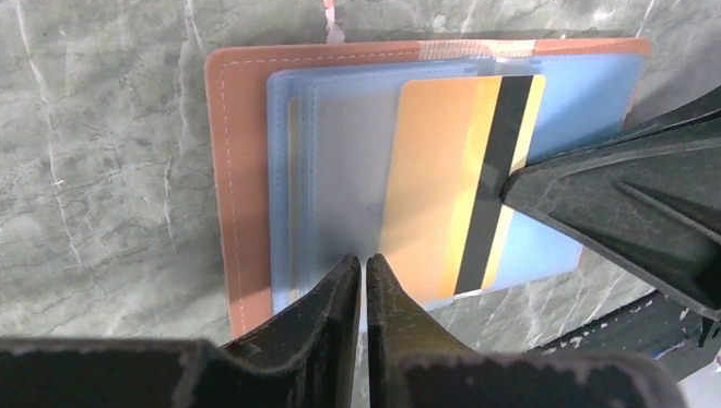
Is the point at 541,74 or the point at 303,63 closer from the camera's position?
the point at 303,63

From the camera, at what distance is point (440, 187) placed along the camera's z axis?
15.5 centimetres

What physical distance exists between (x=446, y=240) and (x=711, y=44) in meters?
0.15

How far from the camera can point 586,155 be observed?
15.1 cm

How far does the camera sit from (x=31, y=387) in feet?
0.11

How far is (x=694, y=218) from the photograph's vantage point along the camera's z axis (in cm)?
14.5

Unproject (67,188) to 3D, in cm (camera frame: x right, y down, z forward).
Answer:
(-7.0, -0.4, 11.5)

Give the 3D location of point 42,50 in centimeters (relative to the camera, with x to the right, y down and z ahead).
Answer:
(-6.7, -3.2, 10.1)

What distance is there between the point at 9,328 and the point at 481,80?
0.483ft

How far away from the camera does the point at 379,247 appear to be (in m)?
0.16

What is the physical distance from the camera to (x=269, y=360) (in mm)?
69

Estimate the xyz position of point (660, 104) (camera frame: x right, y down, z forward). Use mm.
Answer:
(130, -43, 198)

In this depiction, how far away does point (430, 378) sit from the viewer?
33mm

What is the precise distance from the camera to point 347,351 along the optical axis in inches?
4.65

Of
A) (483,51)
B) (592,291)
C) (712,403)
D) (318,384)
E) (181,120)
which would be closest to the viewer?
(318,384)

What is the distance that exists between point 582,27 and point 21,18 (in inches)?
6.29

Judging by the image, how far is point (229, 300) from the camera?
0.15m

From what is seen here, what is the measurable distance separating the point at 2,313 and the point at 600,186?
17.6 centimetres

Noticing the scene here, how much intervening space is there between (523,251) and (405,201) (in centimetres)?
6.8

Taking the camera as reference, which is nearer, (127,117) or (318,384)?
(318,384)

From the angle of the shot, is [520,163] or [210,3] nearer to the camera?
[210,3]

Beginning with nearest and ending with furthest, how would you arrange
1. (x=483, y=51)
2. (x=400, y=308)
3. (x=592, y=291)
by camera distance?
(x=400, y=308), (x=483, y=51), (x=592, y=291)

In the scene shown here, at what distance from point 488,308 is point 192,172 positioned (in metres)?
0.15
